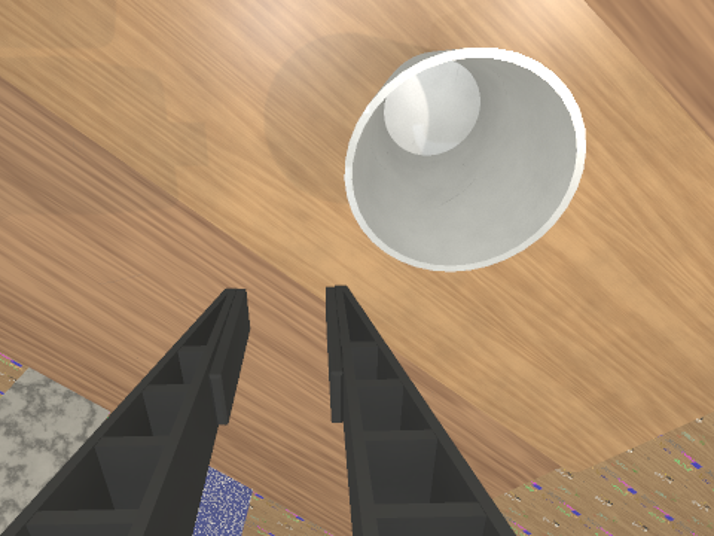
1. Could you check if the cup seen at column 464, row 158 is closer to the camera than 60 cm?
yep
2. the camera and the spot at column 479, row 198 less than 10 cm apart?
nope
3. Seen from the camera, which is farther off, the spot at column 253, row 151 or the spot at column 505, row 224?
spot at column 253, row 151
